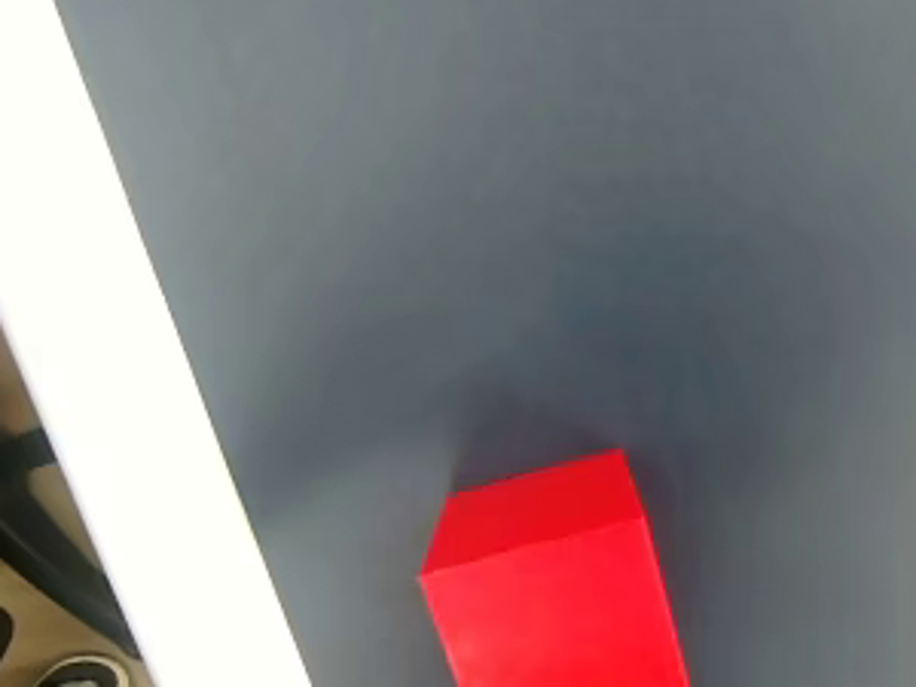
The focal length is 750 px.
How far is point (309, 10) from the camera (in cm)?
12.7
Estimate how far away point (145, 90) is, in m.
0.131
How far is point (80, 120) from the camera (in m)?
0.133
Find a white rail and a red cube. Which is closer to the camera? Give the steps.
White rail: pixel (102, 322), depth ≈ 14.3 cm
Red cube: pixel (557, 603), depth ≈ 11.4 cm
Depths: 11.4 < 14.3
Closer to the camera: red cube
